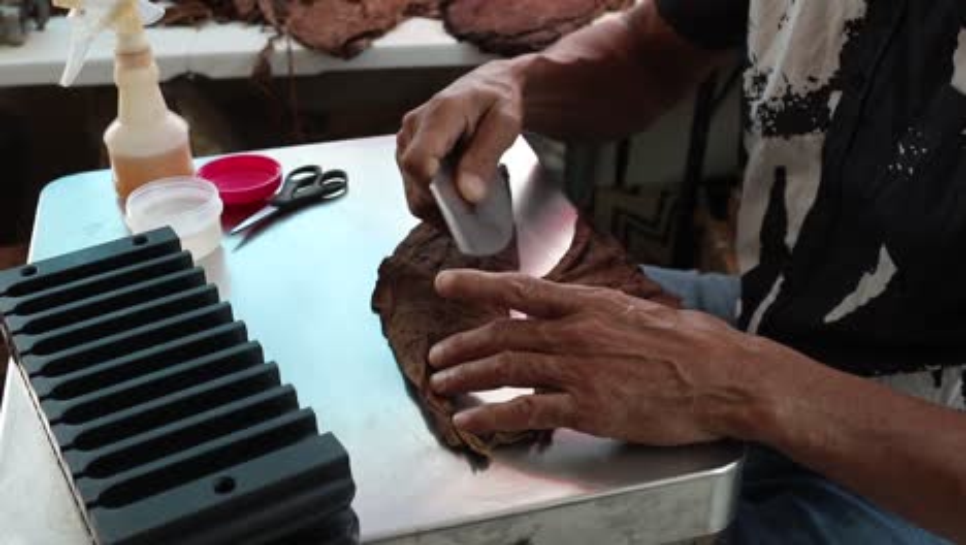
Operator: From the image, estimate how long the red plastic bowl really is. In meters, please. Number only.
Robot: 0.08
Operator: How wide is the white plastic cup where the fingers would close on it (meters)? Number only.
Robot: 0.09
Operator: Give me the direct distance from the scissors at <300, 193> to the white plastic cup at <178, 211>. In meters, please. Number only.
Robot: 0.13
